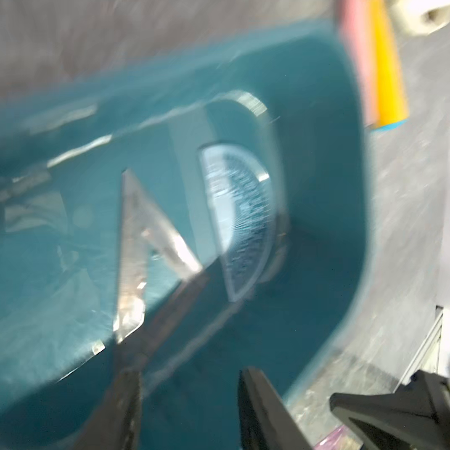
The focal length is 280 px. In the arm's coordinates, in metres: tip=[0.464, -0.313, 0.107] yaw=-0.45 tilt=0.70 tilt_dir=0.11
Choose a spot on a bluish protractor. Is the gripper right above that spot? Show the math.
Bluish protractor: at (244, 219)
Where the gripper would land: (108, 312)
Error right in the image ≈ 0.098 m
Error up in the image ≈ 0.041 m
Image right, in the arm's axes = (cos(yaw), sin(yaw)) = (cos(-0.45), sin(-0.45)) = (0.900, -0.435)
Image up, in the arm's axes = (-sin(yaw), cos(yaw)) = (0.435, 0.900)
Move = error right · image right + error up · image up = 0.098 · (0.900, -0.435) + 0.041 · (0.435, 0.900) = (0.106, -0.006) m
Target = tip + move = (0.464, -0.313) + (0.106, -0.006) = (0.570, -0.319) m
Distance to move = √(0.106² + (-0.006)²) = 0.106 m
Lined up (within 0.02 m)? 0.106 ≥ 0.02, so no
